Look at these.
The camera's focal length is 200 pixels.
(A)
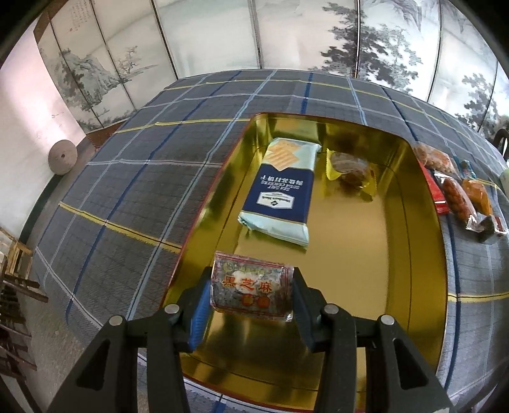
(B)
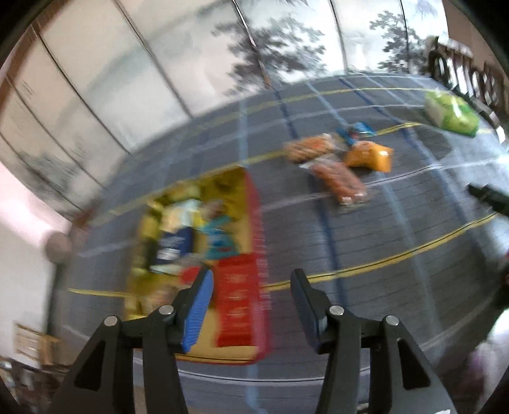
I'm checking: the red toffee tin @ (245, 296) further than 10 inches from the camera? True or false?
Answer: false
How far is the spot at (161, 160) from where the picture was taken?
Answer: 18.5 inches
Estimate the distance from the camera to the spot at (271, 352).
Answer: 6.5 inches
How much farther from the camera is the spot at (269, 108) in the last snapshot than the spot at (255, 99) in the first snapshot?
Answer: 4.3 inches
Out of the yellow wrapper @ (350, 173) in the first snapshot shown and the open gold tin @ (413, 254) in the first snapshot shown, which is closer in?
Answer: the open gold tin
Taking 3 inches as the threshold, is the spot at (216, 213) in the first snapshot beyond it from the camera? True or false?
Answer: true
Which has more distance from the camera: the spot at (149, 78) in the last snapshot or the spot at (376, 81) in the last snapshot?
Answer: the spot at (149, 78) in the last snapshot
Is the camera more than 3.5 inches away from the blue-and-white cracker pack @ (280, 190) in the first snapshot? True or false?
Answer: true
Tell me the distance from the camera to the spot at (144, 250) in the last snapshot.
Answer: 10.2 inches
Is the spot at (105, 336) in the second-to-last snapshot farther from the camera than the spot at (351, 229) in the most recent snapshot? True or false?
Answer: false
